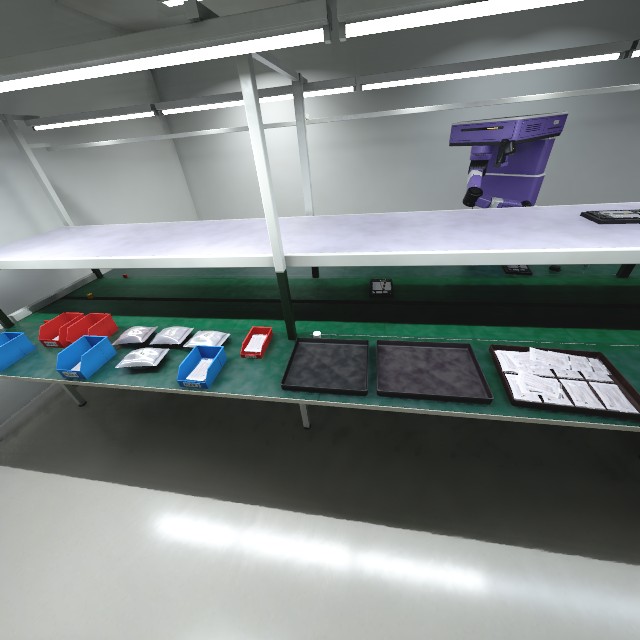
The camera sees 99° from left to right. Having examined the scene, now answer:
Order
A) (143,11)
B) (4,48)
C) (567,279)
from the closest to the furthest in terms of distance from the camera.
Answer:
(567,279) < (4,48) < (143,11)

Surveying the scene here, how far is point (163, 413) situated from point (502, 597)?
7.179 ft

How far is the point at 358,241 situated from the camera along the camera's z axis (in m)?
1.272

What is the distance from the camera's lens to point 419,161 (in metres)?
3.264

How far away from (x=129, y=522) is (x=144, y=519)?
0.256ft

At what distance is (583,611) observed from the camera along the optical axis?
107.8 centimetres

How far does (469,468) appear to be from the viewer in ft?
5.095

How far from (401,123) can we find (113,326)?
3.453 meters

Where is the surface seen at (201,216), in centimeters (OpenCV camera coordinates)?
(-178.4, -155.9, 410.0)

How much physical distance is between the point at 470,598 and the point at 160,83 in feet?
16.912

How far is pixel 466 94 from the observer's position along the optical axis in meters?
2.863

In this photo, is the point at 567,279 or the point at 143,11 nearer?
the point at 567,279

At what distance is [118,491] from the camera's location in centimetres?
160.4

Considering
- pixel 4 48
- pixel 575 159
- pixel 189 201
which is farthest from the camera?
pixel 189 201

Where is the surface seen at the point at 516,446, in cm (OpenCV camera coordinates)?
(117.9, 75.9, 163.4)

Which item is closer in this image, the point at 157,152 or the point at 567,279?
the point at 567,279

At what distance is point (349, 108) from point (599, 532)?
3.966 m

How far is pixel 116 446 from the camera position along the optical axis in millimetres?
1851

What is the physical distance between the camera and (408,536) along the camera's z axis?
131.9 cm

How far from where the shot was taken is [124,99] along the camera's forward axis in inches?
112.74

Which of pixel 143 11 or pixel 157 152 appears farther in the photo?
pixel 157 152

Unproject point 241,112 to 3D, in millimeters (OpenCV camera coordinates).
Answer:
(-944, -2494, 3273)

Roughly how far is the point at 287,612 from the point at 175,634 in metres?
0.460
